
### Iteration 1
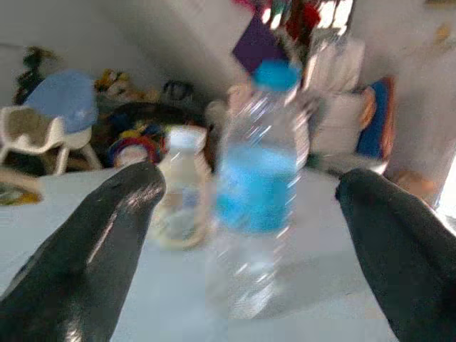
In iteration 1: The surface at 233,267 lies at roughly 22.9cm from the camera.
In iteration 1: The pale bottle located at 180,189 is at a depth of 30.2cm.

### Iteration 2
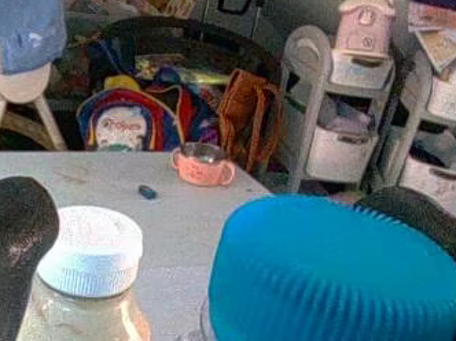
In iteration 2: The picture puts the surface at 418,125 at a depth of 144.2cm.
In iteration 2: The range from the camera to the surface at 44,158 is 113.3cm.
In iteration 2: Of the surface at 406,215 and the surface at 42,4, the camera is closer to the surface at 406,215.
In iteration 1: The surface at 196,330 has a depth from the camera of 22.9cm.
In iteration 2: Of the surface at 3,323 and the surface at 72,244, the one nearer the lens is the surface at 3,323.
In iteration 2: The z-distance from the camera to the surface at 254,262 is 6.8cm.
